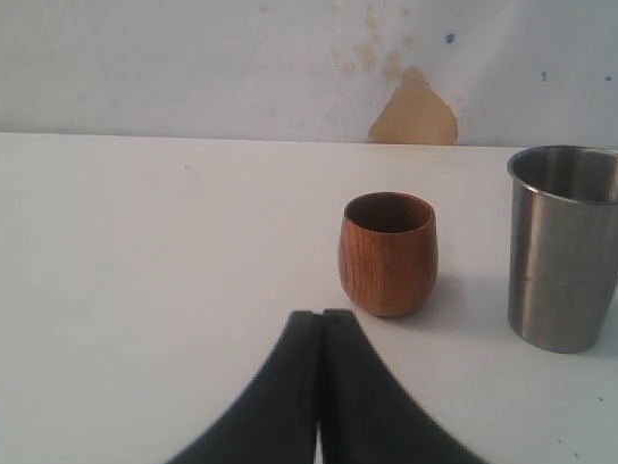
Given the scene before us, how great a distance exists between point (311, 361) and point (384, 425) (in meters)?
0.021

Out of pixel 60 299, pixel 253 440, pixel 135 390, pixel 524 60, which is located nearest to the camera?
pixel 253 440

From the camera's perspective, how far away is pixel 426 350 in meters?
0.398

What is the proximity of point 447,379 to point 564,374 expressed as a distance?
0.078m

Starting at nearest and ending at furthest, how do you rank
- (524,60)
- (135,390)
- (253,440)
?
(253,440) → (135,390) → (524,60)

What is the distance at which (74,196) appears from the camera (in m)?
0.601

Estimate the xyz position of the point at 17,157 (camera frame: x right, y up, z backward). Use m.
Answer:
(-0.359, 0.092, -0.691)

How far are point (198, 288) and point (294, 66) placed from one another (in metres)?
0.325

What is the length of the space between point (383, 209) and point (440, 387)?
143mm

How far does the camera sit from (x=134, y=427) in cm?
34.8

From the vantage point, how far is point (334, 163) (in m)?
0.667

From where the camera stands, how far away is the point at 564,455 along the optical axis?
1.074 ft

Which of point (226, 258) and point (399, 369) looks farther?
point (226, 258)

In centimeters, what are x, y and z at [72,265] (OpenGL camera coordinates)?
(-20.5, -2.8, -49.2)

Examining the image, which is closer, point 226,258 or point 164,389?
point 164,389

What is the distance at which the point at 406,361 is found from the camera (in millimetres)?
390

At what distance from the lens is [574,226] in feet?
1.109

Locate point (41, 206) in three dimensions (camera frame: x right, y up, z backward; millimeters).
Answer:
(-277, 27, -585)

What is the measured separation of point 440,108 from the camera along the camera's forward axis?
0.666 metres

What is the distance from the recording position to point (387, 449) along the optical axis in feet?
0.230

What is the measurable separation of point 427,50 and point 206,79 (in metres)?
0.271

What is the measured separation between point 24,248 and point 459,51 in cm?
49.4

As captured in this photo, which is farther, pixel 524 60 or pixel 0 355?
pixel 524 60
